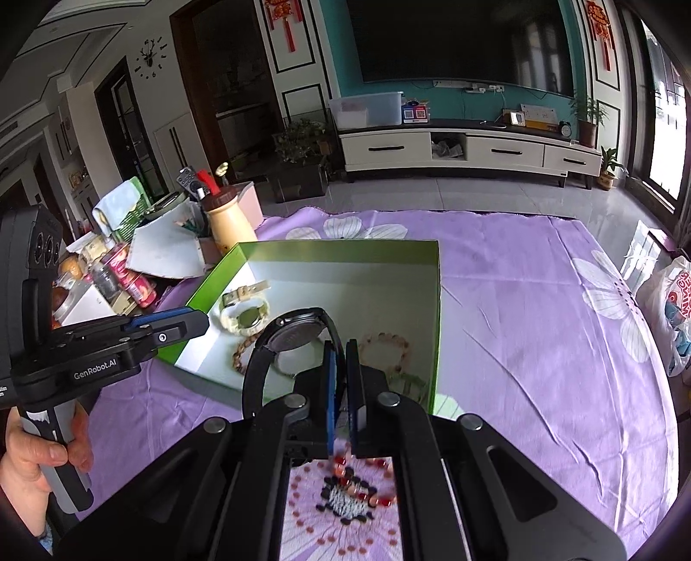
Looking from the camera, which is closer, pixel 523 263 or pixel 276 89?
pixel 523 263

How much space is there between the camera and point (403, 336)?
282mm

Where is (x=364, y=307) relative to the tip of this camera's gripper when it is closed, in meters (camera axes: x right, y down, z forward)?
(0.027, -0.003, 0.196)

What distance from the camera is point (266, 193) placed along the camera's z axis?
2079 mm

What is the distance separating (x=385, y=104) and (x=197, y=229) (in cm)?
150.6

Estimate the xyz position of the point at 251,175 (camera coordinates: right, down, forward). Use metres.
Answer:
(-0.954, -1.117, 2.561)

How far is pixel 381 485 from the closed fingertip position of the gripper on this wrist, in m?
0.142

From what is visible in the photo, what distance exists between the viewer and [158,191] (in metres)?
2.950

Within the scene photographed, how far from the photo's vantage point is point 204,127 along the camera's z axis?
204.3 centimetres

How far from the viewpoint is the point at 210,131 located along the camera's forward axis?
2135 mm

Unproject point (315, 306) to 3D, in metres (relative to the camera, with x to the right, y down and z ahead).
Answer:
(-0.035, 0.033, 0.343)

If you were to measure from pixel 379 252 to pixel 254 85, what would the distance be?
3938mm

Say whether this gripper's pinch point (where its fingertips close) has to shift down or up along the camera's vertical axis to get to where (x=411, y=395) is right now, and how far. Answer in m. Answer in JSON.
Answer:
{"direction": "down", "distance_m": 0.070}

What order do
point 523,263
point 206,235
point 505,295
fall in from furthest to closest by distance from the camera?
point 206,235 > point 523,263 > point 505,295

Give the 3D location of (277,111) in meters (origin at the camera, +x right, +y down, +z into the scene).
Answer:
(-0.528, -1.377, 1.808)

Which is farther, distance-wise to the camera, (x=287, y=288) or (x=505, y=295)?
(x=287, y=288)

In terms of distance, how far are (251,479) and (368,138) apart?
1.836 metres

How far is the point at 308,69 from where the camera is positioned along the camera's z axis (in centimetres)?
153.0

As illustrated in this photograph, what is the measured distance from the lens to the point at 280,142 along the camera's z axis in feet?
5.724

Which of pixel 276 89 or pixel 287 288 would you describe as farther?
pixel 276 89

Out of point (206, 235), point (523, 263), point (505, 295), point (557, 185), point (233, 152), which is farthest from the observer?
point (233, 152)

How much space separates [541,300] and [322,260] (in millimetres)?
297

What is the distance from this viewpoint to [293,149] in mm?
1789

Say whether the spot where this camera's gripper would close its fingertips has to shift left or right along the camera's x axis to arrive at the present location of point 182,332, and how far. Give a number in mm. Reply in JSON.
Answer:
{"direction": "left", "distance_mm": 108}

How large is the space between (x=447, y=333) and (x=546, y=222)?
35.0 centimetres

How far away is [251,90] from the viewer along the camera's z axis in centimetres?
291.5

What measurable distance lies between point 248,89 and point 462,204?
3419mm
